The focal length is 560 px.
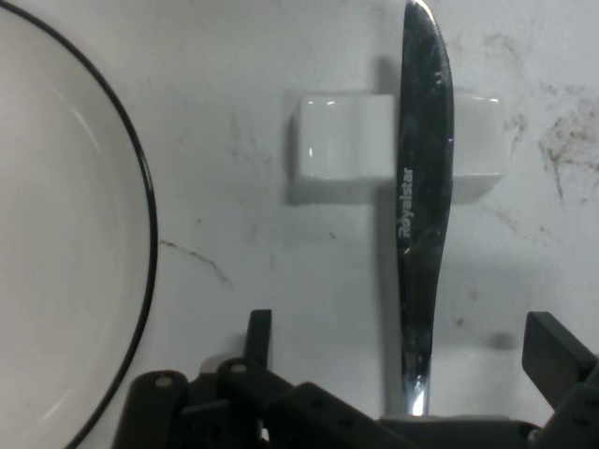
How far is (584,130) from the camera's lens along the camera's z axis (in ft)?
0.714

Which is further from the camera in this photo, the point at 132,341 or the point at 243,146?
the point at 243,146

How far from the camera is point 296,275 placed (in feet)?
0.702

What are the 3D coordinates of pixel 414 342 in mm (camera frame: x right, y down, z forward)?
(40, 42, 198)

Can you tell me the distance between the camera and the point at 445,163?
197 millimetres

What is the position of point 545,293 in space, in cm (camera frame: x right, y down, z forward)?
(9.1, 2.6, 21.2)

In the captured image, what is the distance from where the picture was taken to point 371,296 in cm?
21.3

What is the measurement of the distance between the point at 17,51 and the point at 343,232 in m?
0.139

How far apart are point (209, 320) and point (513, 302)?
11.4 cm

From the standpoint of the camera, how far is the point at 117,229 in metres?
0.211

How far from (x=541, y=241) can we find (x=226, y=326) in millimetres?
122

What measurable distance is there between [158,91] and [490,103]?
0.125 metres

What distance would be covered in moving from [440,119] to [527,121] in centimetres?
4.5

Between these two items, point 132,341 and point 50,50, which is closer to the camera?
point 132,341

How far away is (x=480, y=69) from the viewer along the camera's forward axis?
0.725 feet

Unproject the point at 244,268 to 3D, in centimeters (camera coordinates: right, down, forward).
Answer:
(-2.1, 1.7, 21.4)

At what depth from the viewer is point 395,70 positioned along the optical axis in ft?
0.727

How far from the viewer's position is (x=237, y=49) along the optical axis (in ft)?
0.732

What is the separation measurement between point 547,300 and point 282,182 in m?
0.109

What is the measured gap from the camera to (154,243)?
0.183 metres

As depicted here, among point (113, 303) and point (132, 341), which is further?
point (113, 303)
